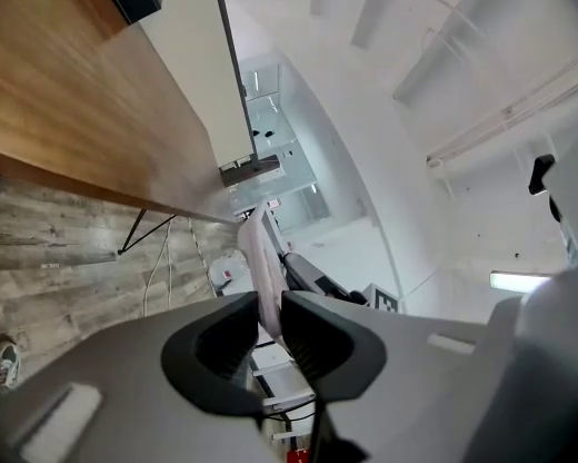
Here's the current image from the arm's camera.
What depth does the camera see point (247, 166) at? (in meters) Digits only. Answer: 1.76
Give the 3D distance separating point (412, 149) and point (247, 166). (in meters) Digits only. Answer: 2.48
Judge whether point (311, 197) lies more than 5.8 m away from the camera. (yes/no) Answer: No.
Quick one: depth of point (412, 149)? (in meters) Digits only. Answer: 2.11
